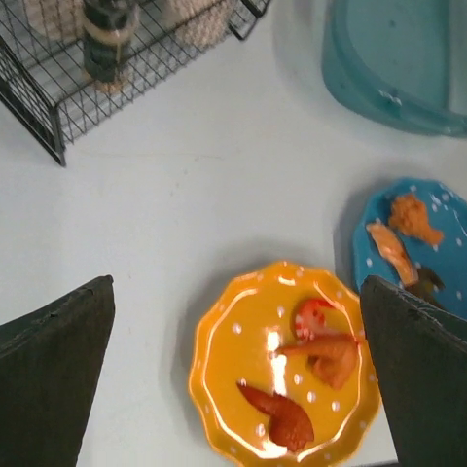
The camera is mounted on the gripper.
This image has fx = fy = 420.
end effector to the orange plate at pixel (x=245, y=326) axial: 0.107 metres
